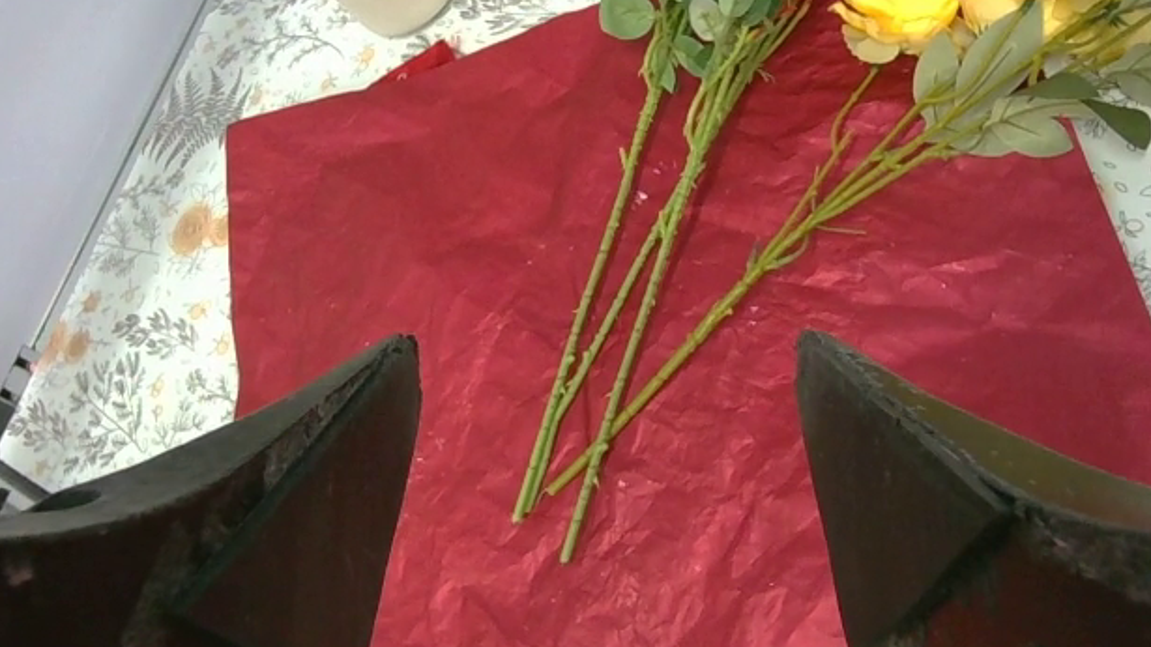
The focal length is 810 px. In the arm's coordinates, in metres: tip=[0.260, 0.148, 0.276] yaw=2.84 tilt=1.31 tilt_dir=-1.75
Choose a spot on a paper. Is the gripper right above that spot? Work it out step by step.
Paper: pixel (423, 186)
Spot straight below the gripper: (860, 494)
Offset right in the image: about -0.260 m
Offset up in the image: about 0.213 m
Image right, in the arm's axes = (cos(yaw), sin(yaw)) = (cos(2.84), sin(2.84)) = (-0.955, 0.297)
Image up, in the arm's axes = (-sin(yaw), cos(yaw)) = (-0.297, -0.955)
Move = offset right * image right + offset up * image up = -0.260 * (-0.955, 0.297) + 0.213 * (-0.297, -0.955) = (0.185, -0.281) m
New position = tip + move = (0.260, 0.148) + (0.185, -0.281) = (0.445, -0.133) m
Length of the move = sqrt(0.185^2 + (-0.281)^2) = 0.336 m
Lined up (within 0.02 m)? 0.336 >= 0.02, so no
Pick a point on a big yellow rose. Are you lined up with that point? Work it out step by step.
Big yellow rose: pixel (897, 12)
Spot straight below the gripper: (860, 494)
Offset right in the image: about 0.053 m
Offset up in the image: about 0.230 m
Image right, in the arm's axes = (cos(yaw), sin(yaw)) = (cos(2.84), sin(2.84)) = (-0.955, 0.297)
Image up, in the arm's axes = (-sin(yaw), cos(yaw)) = (-0.297, -0.955)
Move = offset right * image right + offset up * image up = 0.053 * (-0.955, 0.297) + 0.230 * (-0.297, -0.955) = (-0.119, -0.204) m
New position = tip + move = (0.260, 0.148) + (-0.119, -0.204) = (0.141, -0.056) m
Length of the move = sqrt((-0.119)^2 + (-0.204)^2) = 0.236 m
Lined up (within 0.02 m)? 0.236 >= 0.02, so no
